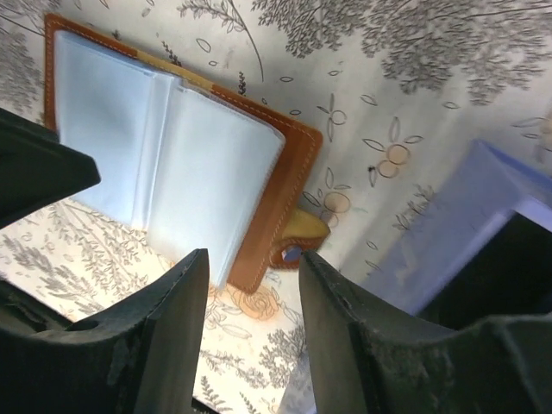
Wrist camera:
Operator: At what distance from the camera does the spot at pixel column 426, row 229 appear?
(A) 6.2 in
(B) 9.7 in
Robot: (A) 6.2 in
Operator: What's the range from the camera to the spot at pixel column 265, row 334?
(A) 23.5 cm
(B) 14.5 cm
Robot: (A) 23.5 cm
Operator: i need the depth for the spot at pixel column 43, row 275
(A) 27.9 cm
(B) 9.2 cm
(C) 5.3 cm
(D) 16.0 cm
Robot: (A) 27.9 cm
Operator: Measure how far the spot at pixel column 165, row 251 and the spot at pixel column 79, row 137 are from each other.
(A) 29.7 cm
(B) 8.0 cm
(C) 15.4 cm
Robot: (B) 8.0 cm
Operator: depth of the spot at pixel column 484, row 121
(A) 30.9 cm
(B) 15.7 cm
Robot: (B) 15.7 cm
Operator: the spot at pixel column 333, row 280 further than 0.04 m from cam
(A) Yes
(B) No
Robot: (A) Yes
